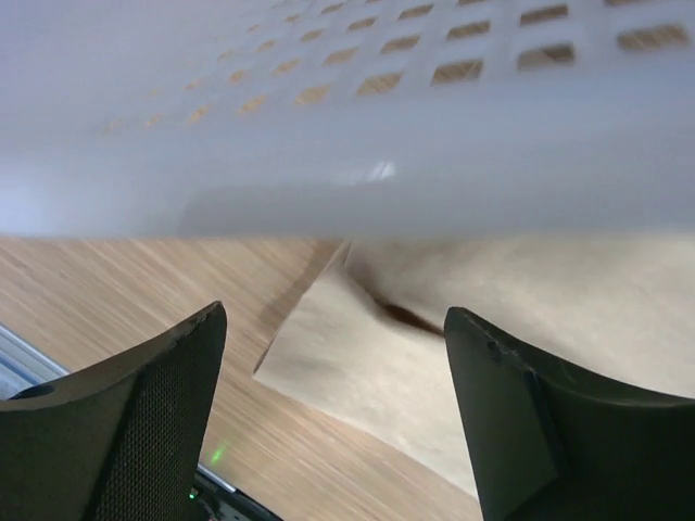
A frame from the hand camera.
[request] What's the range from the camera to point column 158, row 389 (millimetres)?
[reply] 95
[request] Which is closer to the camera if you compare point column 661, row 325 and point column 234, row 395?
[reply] point column 661, row 325
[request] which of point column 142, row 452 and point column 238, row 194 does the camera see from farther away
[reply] point column 142, row 452
